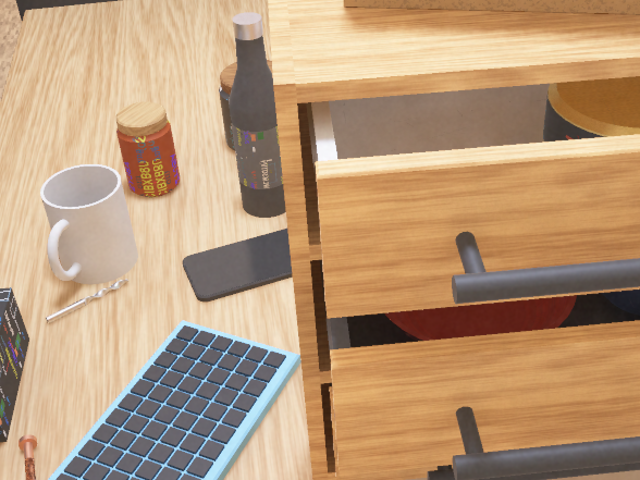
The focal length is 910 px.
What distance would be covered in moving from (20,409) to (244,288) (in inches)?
9.67

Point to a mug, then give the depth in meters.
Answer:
(88, 229), 0.927 meters

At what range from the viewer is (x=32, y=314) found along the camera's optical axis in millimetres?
938

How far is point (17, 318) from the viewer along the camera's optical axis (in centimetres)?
87.6

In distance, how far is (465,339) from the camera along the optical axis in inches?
15.37

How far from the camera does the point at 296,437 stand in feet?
2.59

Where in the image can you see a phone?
(240, 266)

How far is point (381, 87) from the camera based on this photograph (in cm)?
38.2

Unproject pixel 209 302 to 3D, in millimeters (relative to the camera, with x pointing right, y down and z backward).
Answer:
(-113, 64, -937)

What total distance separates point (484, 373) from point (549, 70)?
0.13 meters

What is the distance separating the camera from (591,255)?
0.38m

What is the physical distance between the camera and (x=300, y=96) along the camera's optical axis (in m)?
0.38

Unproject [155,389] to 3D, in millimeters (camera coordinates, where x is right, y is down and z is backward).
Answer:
(-148, 134, -821)

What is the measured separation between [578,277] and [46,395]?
631 millimetres

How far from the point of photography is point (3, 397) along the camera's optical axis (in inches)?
31.86

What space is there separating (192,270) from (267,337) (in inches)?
5.12

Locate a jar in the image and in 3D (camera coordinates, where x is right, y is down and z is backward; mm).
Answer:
(147, 149), at (-197, -103, -1046)
